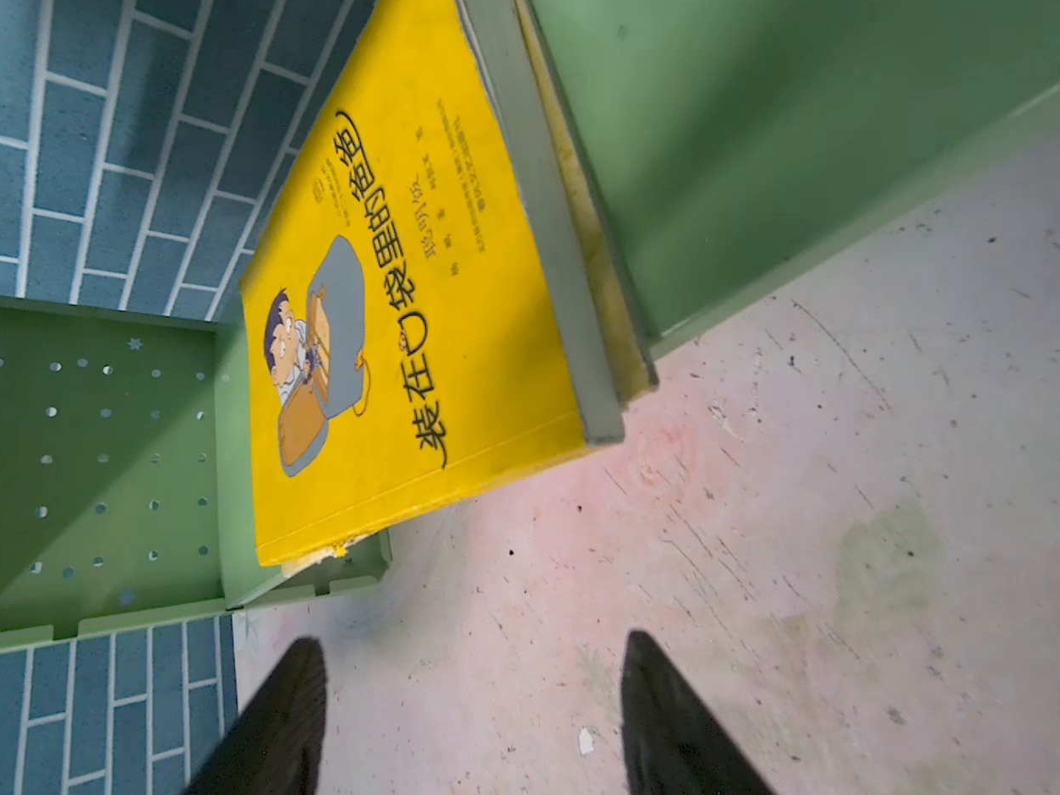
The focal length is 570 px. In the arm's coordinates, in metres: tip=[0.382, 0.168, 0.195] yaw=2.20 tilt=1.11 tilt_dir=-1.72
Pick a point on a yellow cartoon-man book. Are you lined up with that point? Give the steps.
Yellow cartoon-man book: at (407, 298)
Going straight down, the gripper lands at: (889, 561)
Offset right in the picture ≈ -0.070 m
Offset up in the picture ≈ 0.079 m
Picture right, in the arm's axes = (cos(yaw), sin(yaw)) = (cos(2.20), sin(2.20)) = (-0.589, 0.808)
Picture up, in the arm's axes = (-sin(yaw), cos(yaw)) = (-0.808, -0.589)
Move = offset right * picture right + offset up * picture up = -0.070 * (-0.589, 0.808) + 0.079 * (-0.808, -0.589) = (-0.023, -0.103) m
New position = tip + move = (0.382, 0.168) + (-0.023, -0.103) = (0.359, 0.065) m
Length of the move = sqrt((-0.023)^2 + (-0.103)^2) = 0.106 m
Lined up (within 0.02 m)? 0.106 >= 0.02, so no
